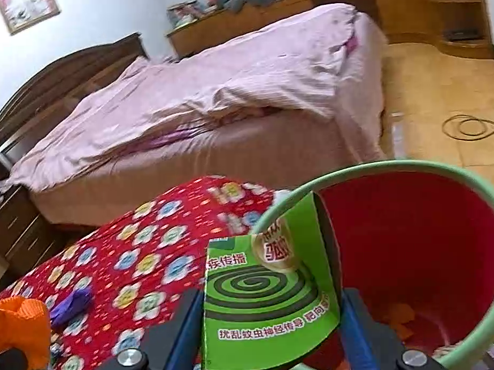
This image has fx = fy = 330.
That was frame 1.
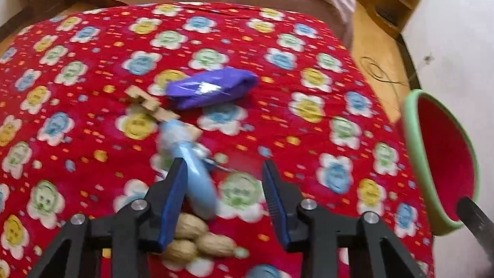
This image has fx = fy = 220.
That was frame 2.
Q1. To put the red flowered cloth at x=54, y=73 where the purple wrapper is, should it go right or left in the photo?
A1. right

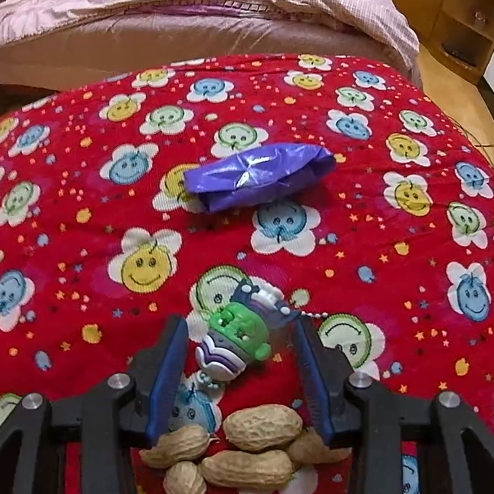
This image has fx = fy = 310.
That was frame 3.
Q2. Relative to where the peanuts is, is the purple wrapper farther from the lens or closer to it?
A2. farther

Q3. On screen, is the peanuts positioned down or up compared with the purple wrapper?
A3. down

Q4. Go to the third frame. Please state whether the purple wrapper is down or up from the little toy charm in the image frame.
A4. up

